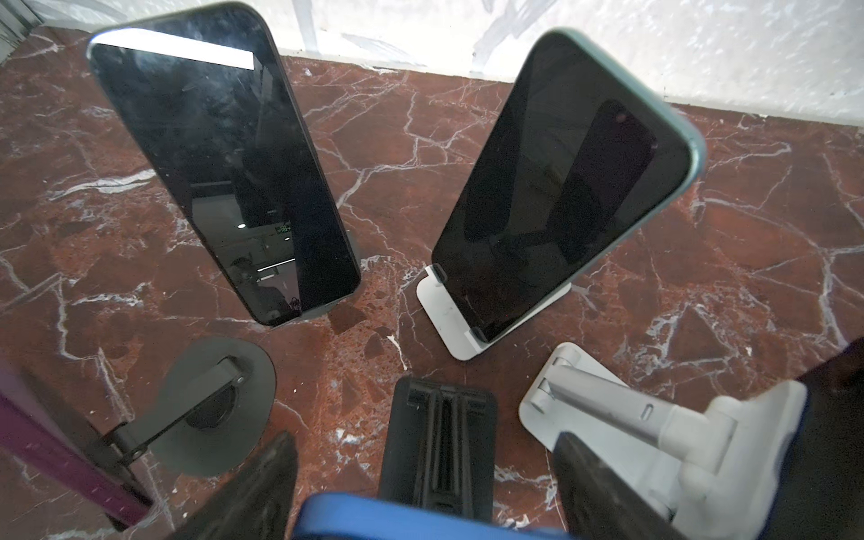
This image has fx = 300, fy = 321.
* **forward fingertip travel left to the phone @ (187,70):** 0.089 m
* **L/R offset from the jaws to the white stand @ (454,330):** right by 0.021 m
* **the phone @ (187,70) offset above or below gripper aim (wrist camera):** up by 0.102 m
* **lateral correction for the phone @ (187,70):** left
* **TCP to the white stand @ (454,330) along tool axis:** 0.119 m
